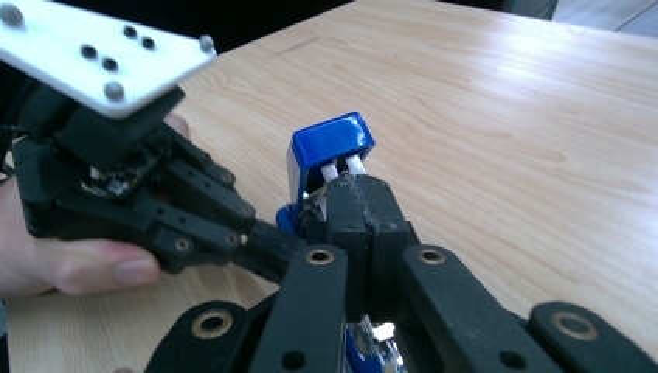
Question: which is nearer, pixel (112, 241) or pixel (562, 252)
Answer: Pixel (112, 241)

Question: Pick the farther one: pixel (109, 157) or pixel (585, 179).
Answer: Pixel (585, 179)

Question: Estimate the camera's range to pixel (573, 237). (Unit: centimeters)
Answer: 19.9 centimeters

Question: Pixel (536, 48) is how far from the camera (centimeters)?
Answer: 37.1 centimeters

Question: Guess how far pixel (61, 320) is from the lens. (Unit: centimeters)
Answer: 20.0 centimeters

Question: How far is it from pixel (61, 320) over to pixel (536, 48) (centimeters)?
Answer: 48.5 centimeters

